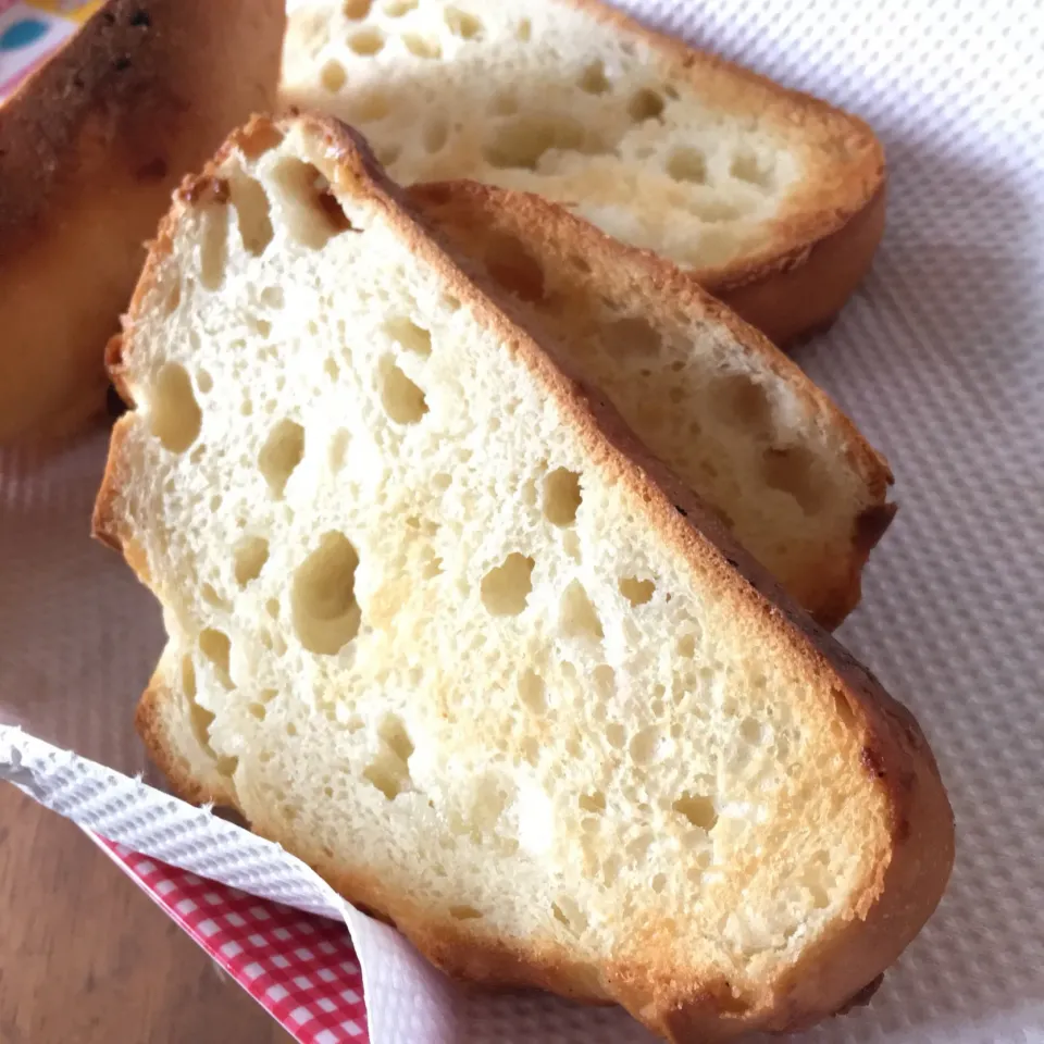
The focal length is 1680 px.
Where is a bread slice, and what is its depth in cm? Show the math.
Location: (687, 387)
Endpoints: (452, 182), (867, 554)
Span in the image = √((867 - 452)² + (554 - 182)²) = 557 px
Physical span ≈ 6.7 cm
Depth = focal length × physical span / span in the image = 1680 × 6.7 / 557 = 20.2 cm
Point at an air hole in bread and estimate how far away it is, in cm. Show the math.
Location: (326, 596)
Endpoints: (321, 655), (334, 530)
Span in the image = √((334 - 321)² + (655 - 530)²) = 126 px
Physical span ≈ 1.5 cm
Depth = focal length × physical span / span in the image = 1680 × 1.5 / 126 = 20.0 cm
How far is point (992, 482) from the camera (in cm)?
21.8
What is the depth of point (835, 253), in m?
0.230
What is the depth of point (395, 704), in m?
0.189
